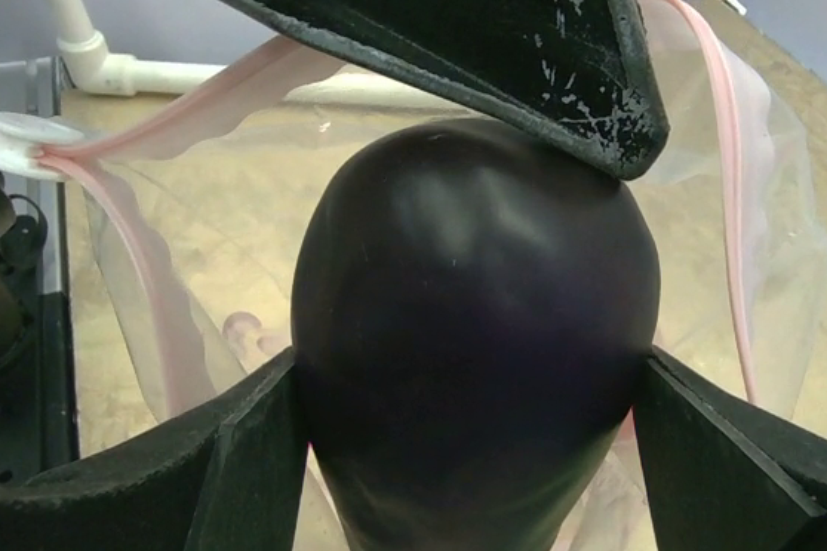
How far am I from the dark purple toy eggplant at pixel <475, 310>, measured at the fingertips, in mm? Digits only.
46

